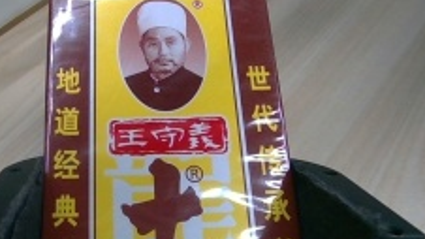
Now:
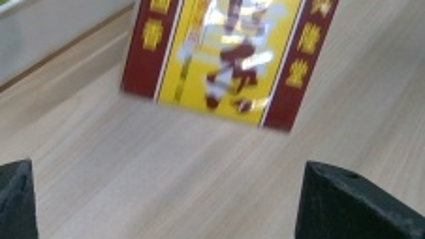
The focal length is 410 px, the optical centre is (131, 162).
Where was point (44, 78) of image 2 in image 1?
[13, 41]
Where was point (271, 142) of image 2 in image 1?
hidden
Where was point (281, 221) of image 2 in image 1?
hidden
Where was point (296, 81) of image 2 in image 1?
moved
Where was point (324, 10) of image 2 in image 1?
moved
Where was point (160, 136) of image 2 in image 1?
hidden
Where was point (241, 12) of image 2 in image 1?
moved
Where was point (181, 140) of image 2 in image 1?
hidden
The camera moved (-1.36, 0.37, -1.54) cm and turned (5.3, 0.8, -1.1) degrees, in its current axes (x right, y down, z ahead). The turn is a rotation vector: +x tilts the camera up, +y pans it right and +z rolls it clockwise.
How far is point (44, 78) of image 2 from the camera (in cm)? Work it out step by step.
In image 1: (13, 41)
Lens distortion: small
Without the rotation = (13, 41) rotated by (-5.3, -0.8, 1.1) degrees = (11, 79)
Parallax in x = 11 - 44 = -33 px
Pixels from centre = 11 - 131 = -120 px
Depth = (focal length × move right - pixels from centre × move ahead) / parallax = (410 × (-1.36) - (-120) × (-1.54)) / (-33) = (-557.6 - 184.8) / (-33) = -742.4 / (-33) = 22.5 cm
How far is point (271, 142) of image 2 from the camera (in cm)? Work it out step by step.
In image 1: hidden, so can't triangulate
Depth by eye ≈ 20.8 cm
